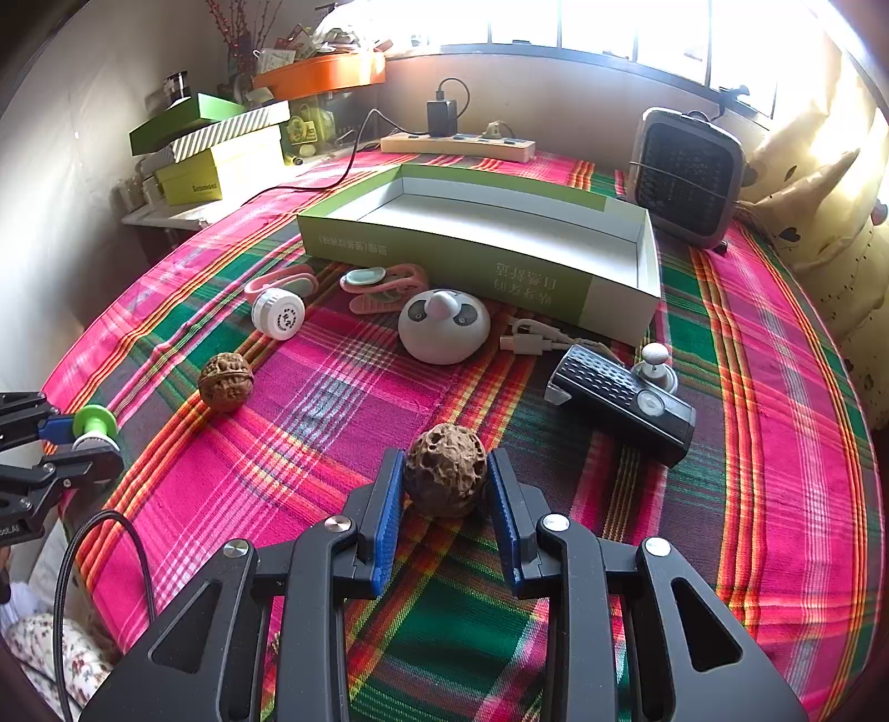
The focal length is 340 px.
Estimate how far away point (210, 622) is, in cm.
4.6
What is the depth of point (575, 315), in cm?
17.6
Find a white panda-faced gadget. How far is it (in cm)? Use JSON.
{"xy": [445, 327], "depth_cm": 16.0}
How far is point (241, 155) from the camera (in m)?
0.408
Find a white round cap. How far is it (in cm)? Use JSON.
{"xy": [278, 314], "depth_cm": 16.8}
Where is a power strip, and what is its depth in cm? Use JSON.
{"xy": [459, 144], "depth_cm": 45.0}
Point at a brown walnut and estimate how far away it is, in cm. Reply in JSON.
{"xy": [445, 469], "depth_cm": 10.3}
